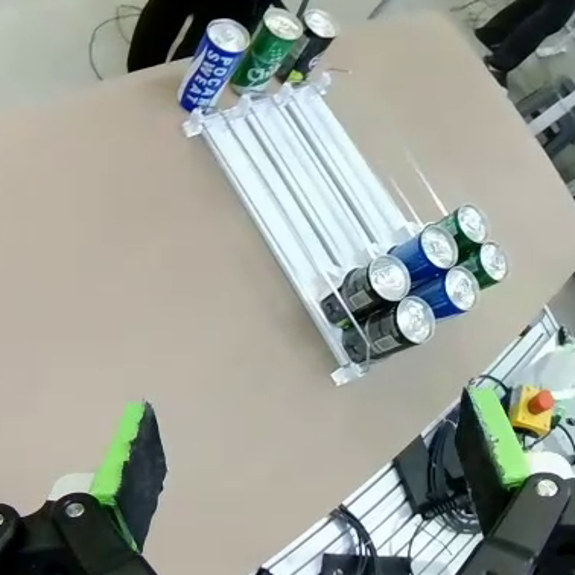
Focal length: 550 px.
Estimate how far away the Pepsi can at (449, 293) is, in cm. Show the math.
Real span: about 4.8 cm
Edges: (440, 277), (462, 314)
Span in the image = sqrt((462 - 440)^2 + (314 - 277)^2) = 43 px
Depth = focal length * real span / span in the image = 550 * 4.8 / 43 = 61.4 cm
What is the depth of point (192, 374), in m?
0.579
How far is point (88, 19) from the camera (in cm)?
176.6
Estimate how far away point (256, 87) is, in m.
0.729
